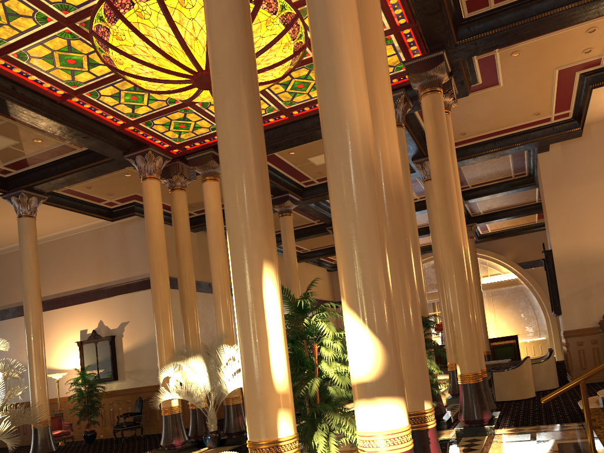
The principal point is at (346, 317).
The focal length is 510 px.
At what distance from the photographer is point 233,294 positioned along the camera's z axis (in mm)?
3684

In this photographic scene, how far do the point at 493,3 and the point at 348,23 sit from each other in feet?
17.0

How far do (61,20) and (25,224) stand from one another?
5911mm

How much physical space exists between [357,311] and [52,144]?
9.31m

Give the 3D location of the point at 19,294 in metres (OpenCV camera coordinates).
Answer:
(-10.16, -0.75, 16.13)

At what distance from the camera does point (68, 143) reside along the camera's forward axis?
9.90 m

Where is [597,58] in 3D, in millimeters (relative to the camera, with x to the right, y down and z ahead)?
(4597, -4732, 9362)

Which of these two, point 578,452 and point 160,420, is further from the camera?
point 160,420

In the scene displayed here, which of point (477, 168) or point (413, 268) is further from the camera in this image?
point (477, 168)

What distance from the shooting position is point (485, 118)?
11.3m

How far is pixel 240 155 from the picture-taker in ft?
12.0

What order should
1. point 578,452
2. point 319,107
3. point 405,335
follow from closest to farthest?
1. point 319,107
2. point 405,335
3. point 578,452

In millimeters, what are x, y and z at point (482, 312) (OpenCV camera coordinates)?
(5373, -191, 19718)

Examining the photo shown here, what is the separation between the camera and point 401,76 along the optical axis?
8934mm

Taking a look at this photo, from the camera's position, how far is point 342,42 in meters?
3.42

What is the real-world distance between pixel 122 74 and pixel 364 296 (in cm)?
649

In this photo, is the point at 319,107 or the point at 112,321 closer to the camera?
the point at 319,107

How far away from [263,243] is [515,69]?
311 inches

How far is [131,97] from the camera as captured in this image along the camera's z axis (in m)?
8.56

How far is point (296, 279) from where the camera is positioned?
1358 cm

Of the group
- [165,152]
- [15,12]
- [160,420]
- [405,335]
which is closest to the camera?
[405,335]

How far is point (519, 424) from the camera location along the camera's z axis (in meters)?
8.10

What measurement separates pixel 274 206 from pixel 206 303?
4.30 m
